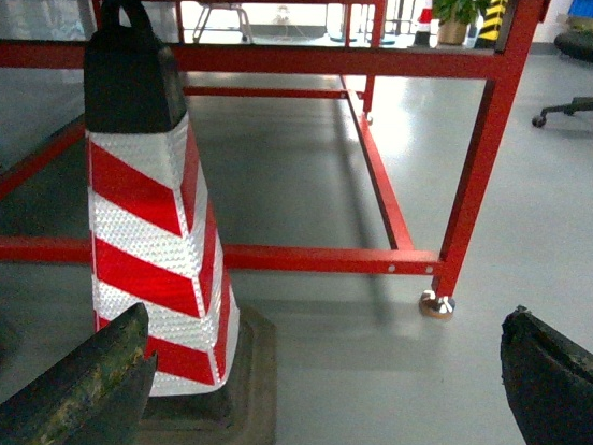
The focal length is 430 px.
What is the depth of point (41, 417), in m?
0.066
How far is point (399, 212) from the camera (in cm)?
112.3
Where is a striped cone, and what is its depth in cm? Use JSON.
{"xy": [156, 249], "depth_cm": 57.5}
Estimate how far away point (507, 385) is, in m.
0.098
